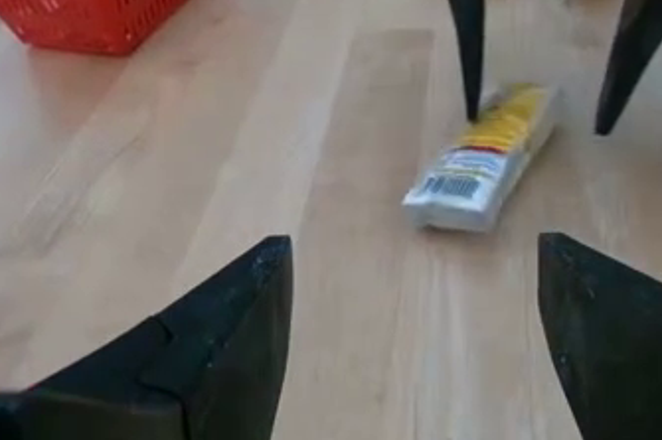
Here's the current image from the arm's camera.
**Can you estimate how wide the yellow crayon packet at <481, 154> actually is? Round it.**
3 cm

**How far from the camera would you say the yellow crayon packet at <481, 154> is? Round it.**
26 cm

